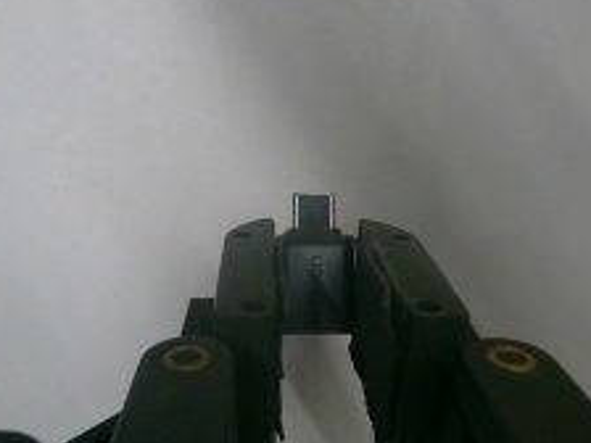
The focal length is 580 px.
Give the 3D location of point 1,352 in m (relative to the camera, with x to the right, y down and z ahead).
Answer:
(-0.065, 0.029, 0.123)

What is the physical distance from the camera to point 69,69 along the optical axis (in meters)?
0.142

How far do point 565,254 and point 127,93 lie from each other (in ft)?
0.363

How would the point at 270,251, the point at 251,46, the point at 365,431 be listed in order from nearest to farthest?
the point at 270,251 < the point at 365,431 < the point at 251,46

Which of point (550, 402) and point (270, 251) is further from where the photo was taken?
point (270, 251)

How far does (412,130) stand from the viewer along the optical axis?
141mm

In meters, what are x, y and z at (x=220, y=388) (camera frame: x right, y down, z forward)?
(-0.009, 0.019, 0.065)

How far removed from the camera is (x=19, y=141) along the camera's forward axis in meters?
0.136

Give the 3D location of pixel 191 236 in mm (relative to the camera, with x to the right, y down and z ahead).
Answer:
(-24, 3, 132)

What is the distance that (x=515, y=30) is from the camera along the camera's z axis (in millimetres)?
150

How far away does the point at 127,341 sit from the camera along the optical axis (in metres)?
0.125

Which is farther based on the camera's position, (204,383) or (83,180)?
(83,180)

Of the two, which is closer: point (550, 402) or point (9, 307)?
point (550, 402)

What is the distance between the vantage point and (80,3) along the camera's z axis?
0.147 metres

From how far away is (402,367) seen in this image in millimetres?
77

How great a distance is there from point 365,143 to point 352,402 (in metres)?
0.060

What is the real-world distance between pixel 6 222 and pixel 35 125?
0.025 meters

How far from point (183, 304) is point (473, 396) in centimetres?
7.6

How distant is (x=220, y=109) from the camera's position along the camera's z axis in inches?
5.55

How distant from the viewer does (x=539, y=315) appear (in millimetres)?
130

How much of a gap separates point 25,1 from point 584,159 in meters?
0.144

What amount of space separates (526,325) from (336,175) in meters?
0.055

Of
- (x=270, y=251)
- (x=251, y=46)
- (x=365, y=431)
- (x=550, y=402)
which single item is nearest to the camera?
(x=550, y=402)
